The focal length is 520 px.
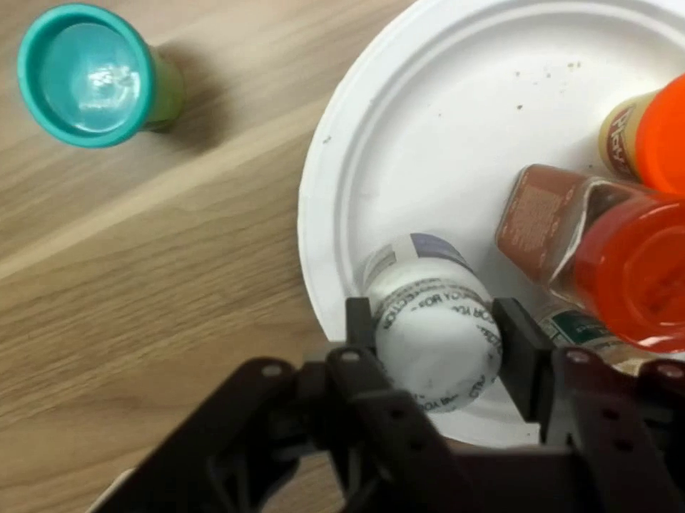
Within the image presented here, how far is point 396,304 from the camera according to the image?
6.12 inches

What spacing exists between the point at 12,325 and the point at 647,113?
0.31 m

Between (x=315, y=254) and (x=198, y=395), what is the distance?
0.11m

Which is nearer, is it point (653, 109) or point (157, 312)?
point (653, 109)

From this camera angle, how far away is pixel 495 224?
0.816 feet

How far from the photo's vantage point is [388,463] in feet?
0.28

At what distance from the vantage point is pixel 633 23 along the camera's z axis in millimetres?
217

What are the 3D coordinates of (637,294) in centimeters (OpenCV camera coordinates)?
(8.0, 1.0, 14.2)

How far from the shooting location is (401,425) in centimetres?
9.3

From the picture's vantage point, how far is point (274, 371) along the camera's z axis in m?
0.12

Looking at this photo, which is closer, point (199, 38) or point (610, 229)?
point (610, 229)

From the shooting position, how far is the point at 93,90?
0.654 ft

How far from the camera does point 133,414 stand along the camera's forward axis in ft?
0.94

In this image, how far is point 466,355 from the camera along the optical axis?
156 millimetres

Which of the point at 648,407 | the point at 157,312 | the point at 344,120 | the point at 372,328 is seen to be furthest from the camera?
the point at 157,312

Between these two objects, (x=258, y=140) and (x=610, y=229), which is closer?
(x=610, y=229)

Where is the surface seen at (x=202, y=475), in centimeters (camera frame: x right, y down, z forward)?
(-2.3, 3.6, 8.6)

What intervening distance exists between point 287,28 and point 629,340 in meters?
0.19

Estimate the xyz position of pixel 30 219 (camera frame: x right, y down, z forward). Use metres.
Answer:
(-0.158, -0.019, 0.265)

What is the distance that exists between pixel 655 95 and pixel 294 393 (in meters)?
0.16

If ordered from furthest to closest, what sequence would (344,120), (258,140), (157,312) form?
(157,312) → (258,140) → (344,120)

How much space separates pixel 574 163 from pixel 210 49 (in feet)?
0.57

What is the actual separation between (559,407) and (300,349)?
0.572 feet
